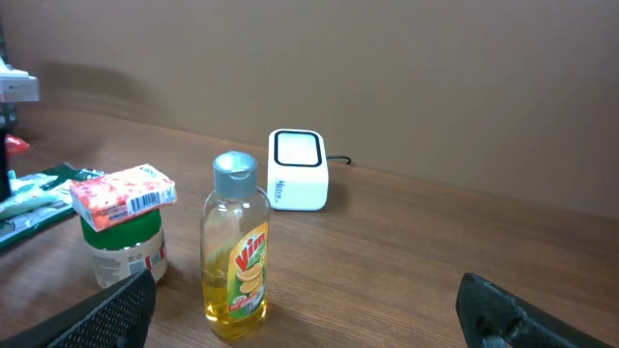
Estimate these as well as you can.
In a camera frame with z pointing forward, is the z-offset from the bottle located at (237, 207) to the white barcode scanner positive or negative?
Positive.

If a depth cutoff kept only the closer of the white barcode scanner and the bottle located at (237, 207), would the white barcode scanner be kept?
No.

